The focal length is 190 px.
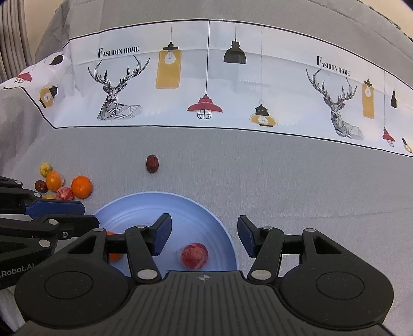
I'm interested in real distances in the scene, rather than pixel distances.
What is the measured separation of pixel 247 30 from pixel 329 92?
283 mm

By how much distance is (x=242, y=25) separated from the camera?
389 mm

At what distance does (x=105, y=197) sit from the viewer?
0.901ft

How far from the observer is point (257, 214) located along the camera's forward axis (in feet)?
0.865

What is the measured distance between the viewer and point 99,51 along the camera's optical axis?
0.416 m

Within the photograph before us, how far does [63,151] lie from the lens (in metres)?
0.343

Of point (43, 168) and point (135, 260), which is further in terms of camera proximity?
point (43, 168)

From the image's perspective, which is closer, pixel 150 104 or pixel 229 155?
pixel 229 155

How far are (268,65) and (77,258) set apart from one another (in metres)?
0.525

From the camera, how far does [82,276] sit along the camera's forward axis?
0.045 m

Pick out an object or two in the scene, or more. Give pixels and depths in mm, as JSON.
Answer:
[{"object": "pale blue plate", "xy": [202, 228], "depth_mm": 236}, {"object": "lone date", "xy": [152, 163], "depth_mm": 310}, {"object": "small yellow fruit", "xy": [45, 168], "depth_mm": 283}, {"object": "dark date", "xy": [41, 186], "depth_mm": 257}, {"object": "wrapped red fruit", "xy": [194, 255], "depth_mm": 196}]

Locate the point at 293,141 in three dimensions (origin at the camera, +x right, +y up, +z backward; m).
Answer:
(0.192, 0.068, -0.383)

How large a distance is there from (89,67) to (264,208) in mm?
587

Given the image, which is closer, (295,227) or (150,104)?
(295,227)

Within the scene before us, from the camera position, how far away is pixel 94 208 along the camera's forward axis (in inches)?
10.18

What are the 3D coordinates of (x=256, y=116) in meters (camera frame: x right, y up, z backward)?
(0.122, 0.134, -0.432)

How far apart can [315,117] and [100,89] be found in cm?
60.0

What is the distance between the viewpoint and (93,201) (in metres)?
0.268
